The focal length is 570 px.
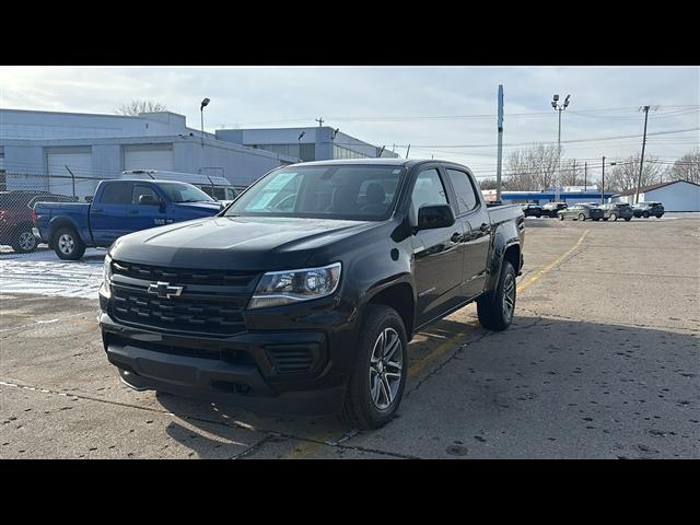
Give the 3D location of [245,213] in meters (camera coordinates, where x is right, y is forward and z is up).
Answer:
(-0.91, 4.93, 0.42)

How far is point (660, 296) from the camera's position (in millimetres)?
8984

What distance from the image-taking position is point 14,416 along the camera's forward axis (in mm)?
4137

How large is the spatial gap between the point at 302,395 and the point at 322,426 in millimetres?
729

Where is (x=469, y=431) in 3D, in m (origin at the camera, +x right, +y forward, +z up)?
(0.82, 3.88, -1.15)

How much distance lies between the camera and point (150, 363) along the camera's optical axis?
3529 mm

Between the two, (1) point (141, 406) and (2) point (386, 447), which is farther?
(1) point (141, 406)

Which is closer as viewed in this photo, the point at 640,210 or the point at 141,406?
the point at 141,406

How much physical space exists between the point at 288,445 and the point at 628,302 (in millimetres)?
6683

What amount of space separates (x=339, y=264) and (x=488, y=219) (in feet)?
10.5

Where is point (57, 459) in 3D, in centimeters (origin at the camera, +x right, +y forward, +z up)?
(-178, 345, -120)

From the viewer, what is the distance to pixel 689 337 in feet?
21.2

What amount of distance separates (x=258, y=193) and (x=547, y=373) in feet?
10.2

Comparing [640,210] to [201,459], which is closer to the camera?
[201,459]

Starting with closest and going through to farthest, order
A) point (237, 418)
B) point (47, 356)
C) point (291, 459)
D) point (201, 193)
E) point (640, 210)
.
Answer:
1. point (291, 459)
2. point (237, 418)
3. point (47, 356)
4. point (201, 193)
5. point (640, 210)

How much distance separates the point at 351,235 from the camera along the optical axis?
3.76m

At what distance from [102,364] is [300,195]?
8.17 ft

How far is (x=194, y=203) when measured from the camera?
12344 millimetres

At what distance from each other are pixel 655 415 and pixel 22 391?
4960 millimetres

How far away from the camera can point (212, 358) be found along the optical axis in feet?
11.1

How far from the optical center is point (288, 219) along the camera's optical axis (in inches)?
178

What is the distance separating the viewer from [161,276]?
3.54 meters

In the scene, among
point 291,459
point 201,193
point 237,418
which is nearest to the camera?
point 291,459
